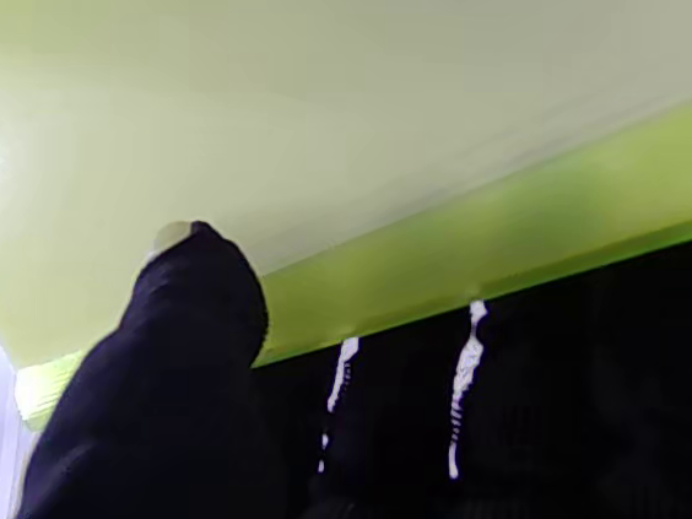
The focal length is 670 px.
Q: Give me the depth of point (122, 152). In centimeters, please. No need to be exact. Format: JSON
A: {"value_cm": 14}
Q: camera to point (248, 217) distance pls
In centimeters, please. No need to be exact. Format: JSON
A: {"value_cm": 13}
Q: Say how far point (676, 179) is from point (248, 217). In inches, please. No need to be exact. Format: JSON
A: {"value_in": 3}
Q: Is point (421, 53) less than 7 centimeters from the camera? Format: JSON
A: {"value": false}
